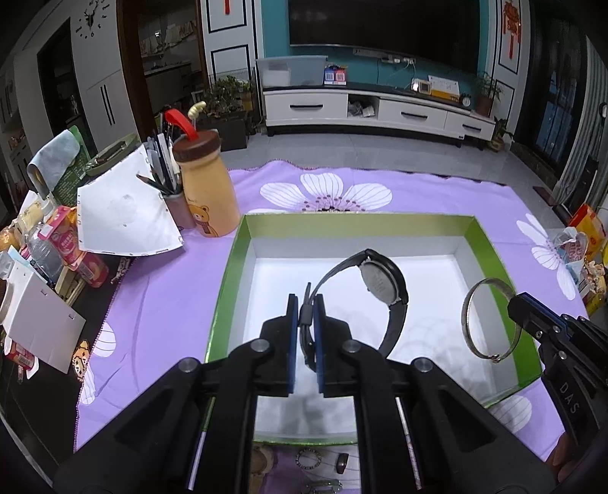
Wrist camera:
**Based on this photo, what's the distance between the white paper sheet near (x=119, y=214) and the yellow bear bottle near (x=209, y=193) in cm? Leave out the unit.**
15.4

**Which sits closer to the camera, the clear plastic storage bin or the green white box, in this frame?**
green white box

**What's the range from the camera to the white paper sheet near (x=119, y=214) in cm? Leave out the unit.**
26.4

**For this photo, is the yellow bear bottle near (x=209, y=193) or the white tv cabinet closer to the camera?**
yellow bear bottle

